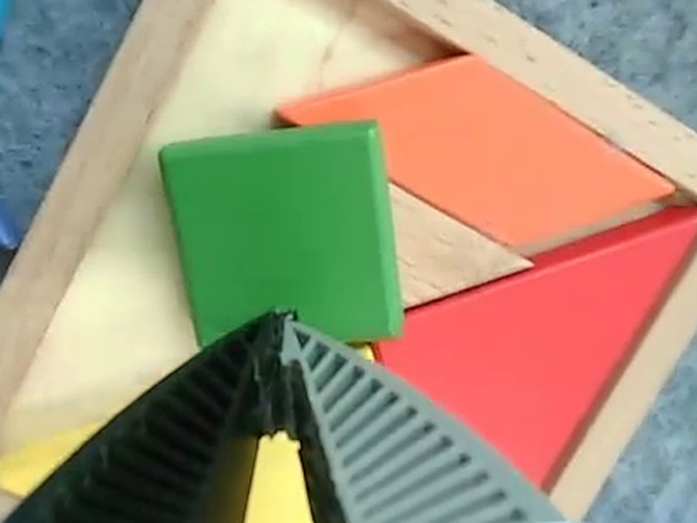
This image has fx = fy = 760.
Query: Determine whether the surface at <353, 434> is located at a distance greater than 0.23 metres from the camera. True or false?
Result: False
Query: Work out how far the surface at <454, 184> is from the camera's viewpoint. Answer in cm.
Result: Looks like 13 centimetres.
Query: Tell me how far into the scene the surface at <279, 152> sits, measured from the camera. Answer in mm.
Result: Maybe 119 millimetres.
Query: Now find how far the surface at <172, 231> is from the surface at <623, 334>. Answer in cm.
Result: That's roughly 9 centimetres.
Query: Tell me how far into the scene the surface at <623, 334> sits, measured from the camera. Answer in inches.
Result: The depth is 6 inches.
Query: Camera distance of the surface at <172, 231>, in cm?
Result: Estimated at 13 centimetres.
